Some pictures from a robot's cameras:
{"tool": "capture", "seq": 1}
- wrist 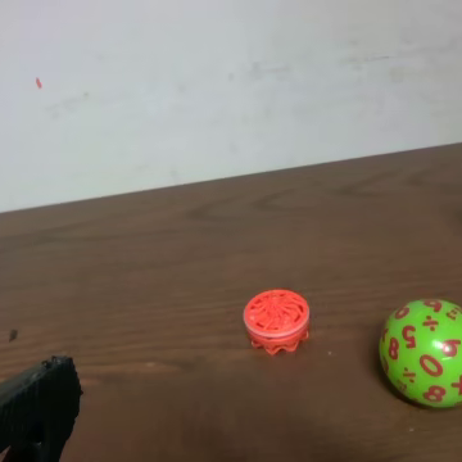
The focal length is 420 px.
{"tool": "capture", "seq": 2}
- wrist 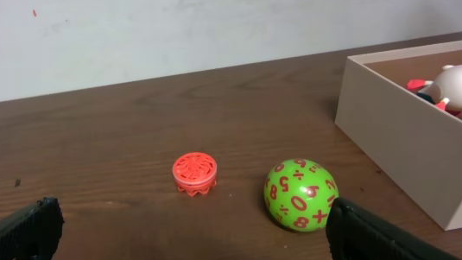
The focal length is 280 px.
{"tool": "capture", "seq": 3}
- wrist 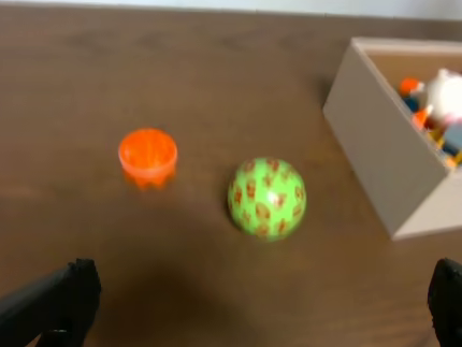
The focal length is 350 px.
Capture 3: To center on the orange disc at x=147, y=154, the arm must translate left.
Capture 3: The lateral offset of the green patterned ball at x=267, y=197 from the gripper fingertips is 7 mm to the right.
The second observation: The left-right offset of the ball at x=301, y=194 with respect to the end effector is 94 mm to the right.
